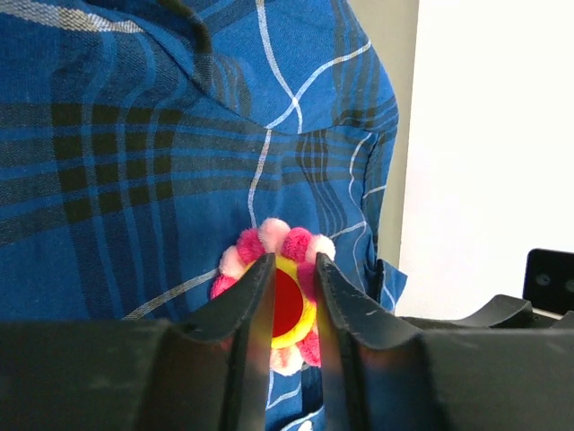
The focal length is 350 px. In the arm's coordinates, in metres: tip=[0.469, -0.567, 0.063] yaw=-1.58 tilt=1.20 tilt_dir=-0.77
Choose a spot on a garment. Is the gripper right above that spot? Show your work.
Garment: pixel (166, 125)
Spot straight below the gripper: (293, 261)
Gap right in the image ≈ -0.044 m
Gap up in the image ≈ 0.054 m
Image right, in the arm's axes = (cos(yaw), sin(yaw)) = (cos(-1.58), sin(-1.58)) = (-0.009, -1.000)
Image up, in the arm's axes = (-sin(yaw), cos(yaw)) = (1.000, -0.009)
Move = gap right * image right + gap up * image up = -0.044 * (-0.009, -1.000) + 0.054 * (1.000, -0.009) = (0.054, 0.044) m
Target = tip + move = (0.469, -0.567) + (0.054, 0.044) = (0.523, -0.523) m
Distance to move = sqrt(0.054^2 + 0.044^2) = 0.070 m
Lined up (within 0.02 m)? 0.070 >= 0.02, so no
